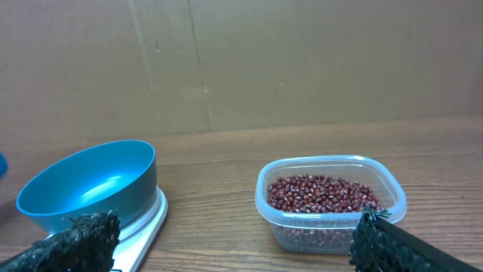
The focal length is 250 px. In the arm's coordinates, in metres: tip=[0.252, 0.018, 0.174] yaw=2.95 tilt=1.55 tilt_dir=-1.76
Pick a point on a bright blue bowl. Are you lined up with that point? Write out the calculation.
Bright blue bowl: at (101, 180)
Going straight down, the gripper lands: below the image
Offset right in the image ≈ -0.246 m
Offset up in the image ≈ 0.253 m
Image right, in the arm's axes = (cos(yaw), sin(yaw)) = (cos(2.95), sin(2.95)) = (-0.982, 0.190)
Image up, in the arm's axes = (-sin(yaw), cos(yaw)) = (-0.190, -0.982)
Move = offset right × image right + offset up × image up = -0.246 × (-0.982, 0.190) + 0.253 × (-0.190, -0.982) = (0.194, -0.295) m
New position = tip + move = (0.252, 0.018) + (0.194, -0.295) = (0.446, -0.277) m
Length of the move = √(0.194² + (-0.295)²) = 0.353 m
Lined up (within 0.02 m)? 0.353 ≥ 0.02, so no
